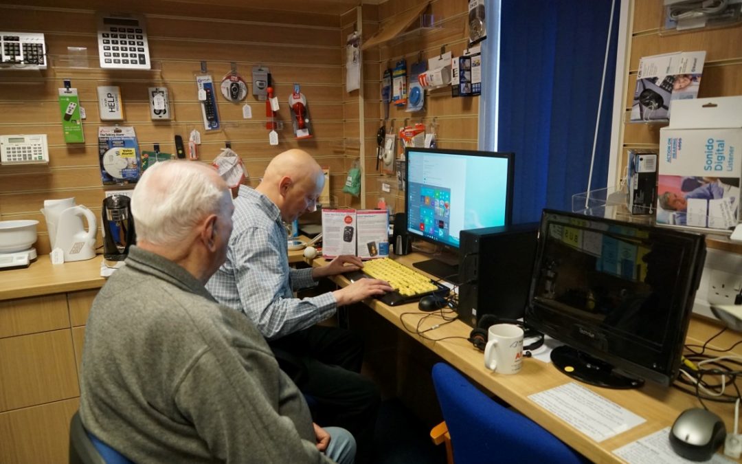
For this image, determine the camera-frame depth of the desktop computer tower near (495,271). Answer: around 185.8 centimeters
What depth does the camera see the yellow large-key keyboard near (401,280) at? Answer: around 221.1 centimeters
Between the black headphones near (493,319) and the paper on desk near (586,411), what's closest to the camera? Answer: the paper on desk
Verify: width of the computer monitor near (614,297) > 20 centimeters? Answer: yes
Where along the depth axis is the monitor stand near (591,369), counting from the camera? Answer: around 157.9 centimeters
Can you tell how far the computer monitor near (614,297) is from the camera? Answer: around 155.3 centimeters
